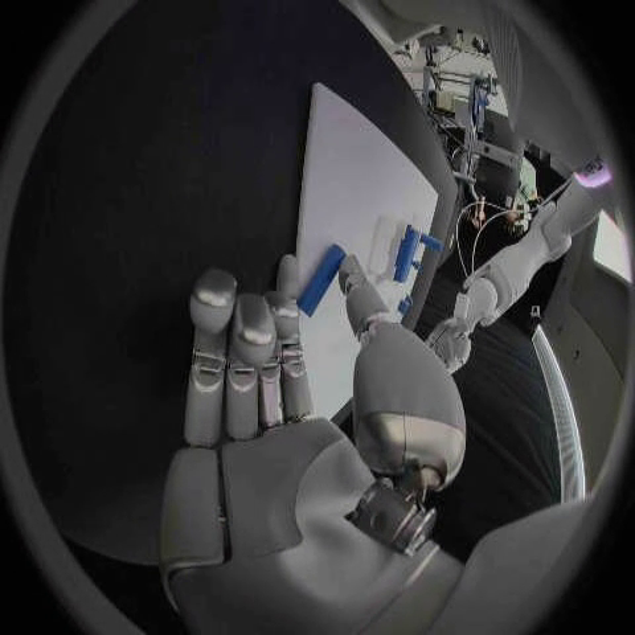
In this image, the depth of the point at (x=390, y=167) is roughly 0.156 metres.
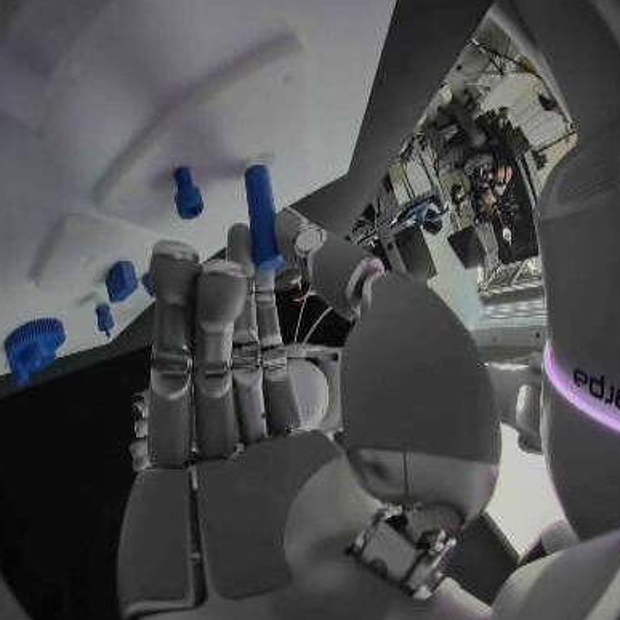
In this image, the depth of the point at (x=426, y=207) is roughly 1.184 metres.
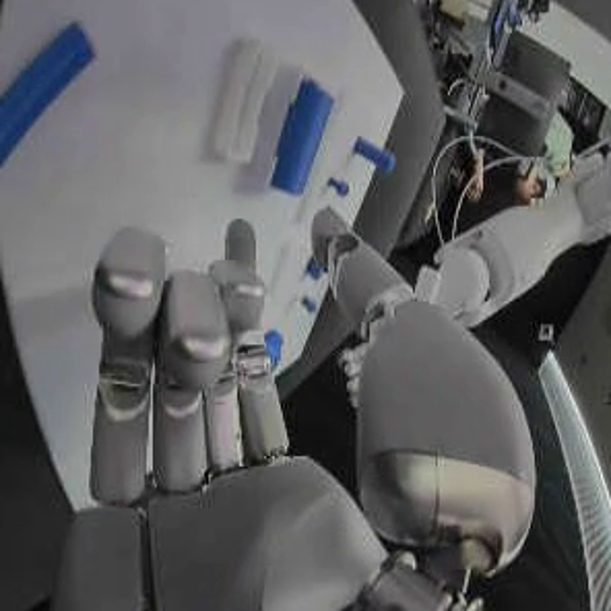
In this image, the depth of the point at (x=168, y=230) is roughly 0.146 metres.
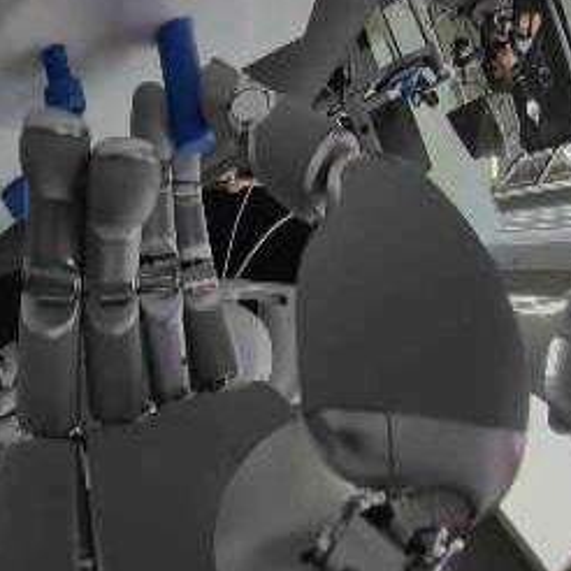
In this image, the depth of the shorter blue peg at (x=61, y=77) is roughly 0.068 metres.
